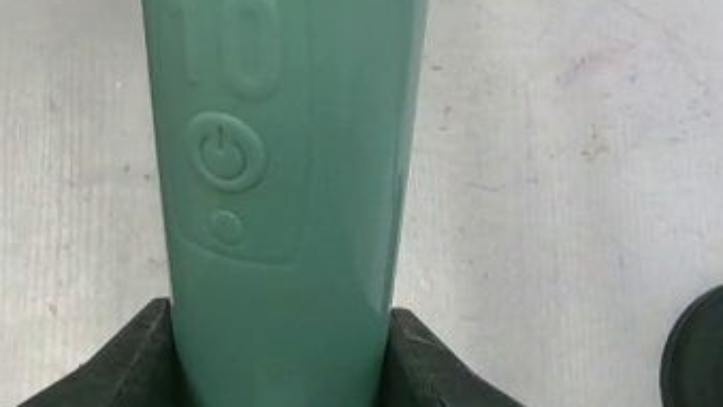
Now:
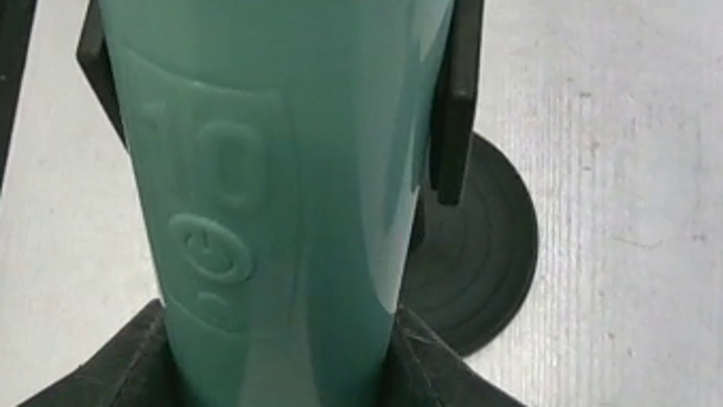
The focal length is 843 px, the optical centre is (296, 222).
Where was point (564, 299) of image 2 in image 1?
[431, 236]
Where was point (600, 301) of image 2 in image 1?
[460, 235]
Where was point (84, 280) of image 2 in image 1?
[4, 246]
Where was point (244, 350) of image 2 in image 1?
moved
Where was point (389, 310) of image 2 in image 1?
on the gripper
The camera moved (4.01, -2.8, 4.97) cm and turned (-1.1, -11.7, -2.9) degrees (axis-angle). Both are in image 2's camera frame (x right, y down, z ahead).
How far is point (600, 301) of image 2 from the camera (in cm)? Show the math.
In image 1: (460, 235)
Lens distortion: small
Without the rotation = (460, 235) rotated by (1.1, 11.7, 2.9) degrees = (648, 232)
Shift in y = 232 - 301 = -69 px
Pixels from centre = 232 - 222 = 10 px
Depth = (focal length · move down - pixels from centre · move ahead) / shift = (843 · (-2.8) - 10 · 4.97) / (-69) = (-2360.4 - 49.7) / (-69) = -2410.1 / (-69) = 34.9 cm
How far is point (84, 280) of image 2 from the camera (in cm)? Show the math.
In image 1: (4, 246)
Lens distortion: small
Without the rotation = (4, 246) rotated by (1.1, 11.7, 2.9) degrees = (186, 219)
Shift in x = 186 - 84 = 102 px
Pixels from centre = 186 - 296 = -110 px
Depth = (focal length · move right - pixels from centre · move ahead) / shift = (843 · 4.01 - (-110) · 4.97) / 102 = (3380.43 - (-546.7)) / 102 = 3927.13 / 102 = 38.5 cm
